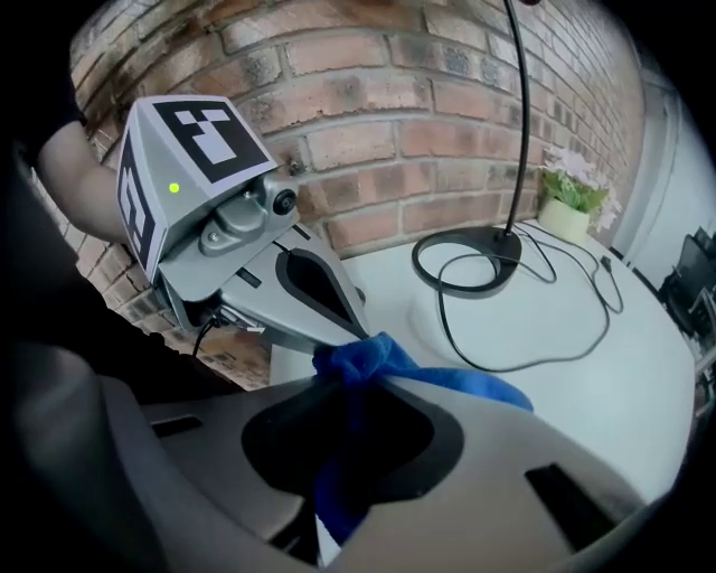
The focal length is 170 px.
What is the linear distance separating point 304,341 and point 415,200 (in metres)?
0.256

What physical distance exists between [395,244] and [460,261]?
4.37 inches

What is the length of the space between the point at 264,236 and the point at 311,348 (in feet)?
0.251

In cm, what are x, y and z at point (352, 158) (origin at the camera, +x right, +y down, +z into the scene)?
(-0.4, -16.3, 18.8)

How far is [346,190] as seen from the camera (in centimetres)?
21.5

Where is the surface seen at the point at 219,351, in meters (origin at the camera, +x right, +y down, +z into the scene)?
(-0.385, 0.191, 0.383)

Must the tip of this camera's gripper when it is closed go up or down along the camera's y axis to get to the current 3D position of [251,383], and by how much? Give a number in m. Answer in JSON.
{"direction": "down", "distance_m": 0.333}

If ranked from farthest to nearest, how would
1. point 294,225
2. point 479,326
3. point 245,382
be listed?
point 245,382 > point 479,326 > point 294,225

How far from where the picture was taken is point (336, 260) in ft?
0.470

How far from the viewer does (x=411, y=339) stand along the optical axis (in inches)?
6.40

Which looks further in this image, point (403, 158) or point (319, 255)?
point (403, 158)

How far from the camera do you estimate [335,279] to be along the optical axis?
0.130 meters

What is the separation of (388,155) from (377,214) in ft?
0.285

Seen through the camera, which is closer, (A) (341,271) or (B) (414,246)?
(A) (341,271)

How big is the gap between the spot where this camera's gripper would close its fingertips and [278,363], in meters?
0.101

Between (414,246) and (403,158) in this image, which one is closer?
(403,158)

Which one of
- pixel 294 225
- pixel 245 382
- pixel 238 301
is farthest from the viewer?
pixel 245 382

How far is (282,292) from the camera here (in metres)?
0.092

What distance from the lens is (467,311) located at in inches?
6.76

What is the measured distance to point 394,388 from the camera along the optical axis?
3.26 inches

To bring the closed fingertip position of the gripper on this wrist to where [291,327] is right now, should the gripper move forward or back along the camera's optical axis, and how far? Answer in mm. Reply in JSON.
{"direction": "back", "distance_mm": 20}

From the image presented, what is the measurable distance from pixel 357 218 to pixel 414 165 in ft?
0.381

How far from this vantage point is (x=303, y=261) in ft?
0.399

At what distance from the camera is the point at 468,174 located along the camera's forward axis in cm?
22.3

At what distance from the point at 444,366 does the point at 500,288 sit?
0.422 ft

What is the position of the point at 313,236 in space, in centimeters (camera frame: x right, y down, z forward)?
(-3.6, -4.1, 13.7)

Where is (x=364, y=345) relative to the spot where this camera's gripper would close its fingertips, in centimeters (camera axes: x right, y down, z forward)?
(1.2, -1.2, 0.3)
